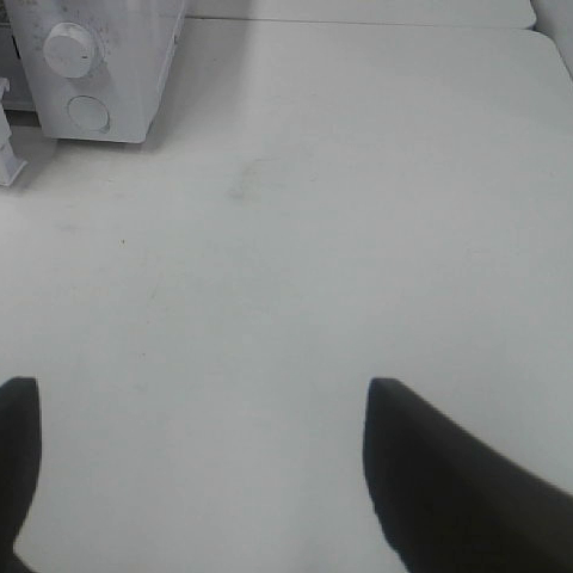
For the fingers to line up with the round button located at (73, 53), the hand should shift 0.088 m to the left.
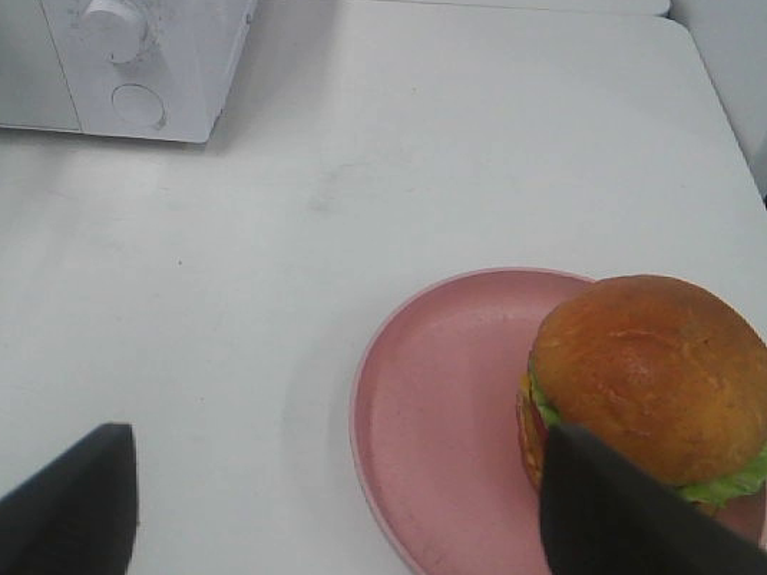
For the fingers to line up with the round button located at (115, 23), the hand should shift 0.127 m to the left.
